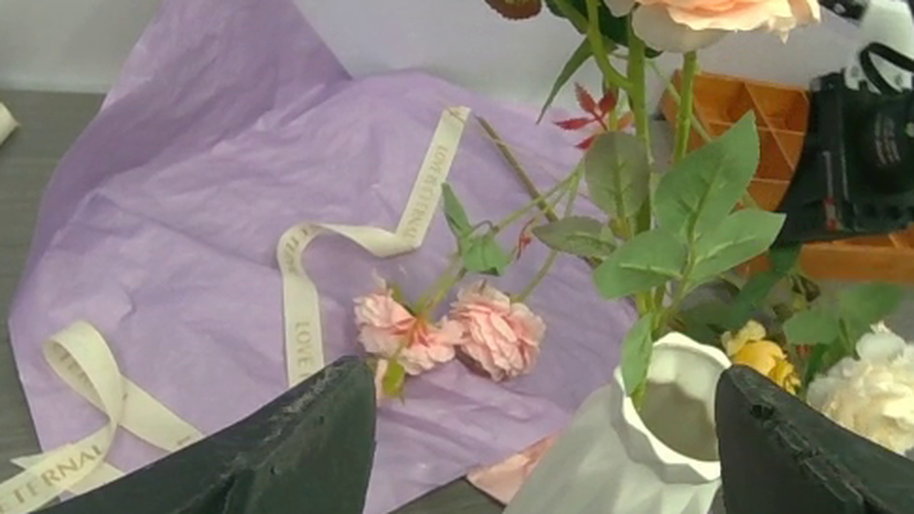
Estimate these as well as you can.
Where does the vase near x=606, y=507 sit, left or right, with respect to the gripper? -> Right.
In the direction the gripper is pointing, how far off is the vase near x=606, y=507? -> 7.0 cm.
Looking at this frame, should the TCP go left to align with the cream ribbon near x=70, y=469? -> Yep.
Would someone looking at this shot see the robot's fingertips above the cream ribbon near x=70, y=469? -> Yep.
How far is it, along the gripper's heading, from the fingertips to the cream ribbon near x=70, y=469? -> 13.0 cm.
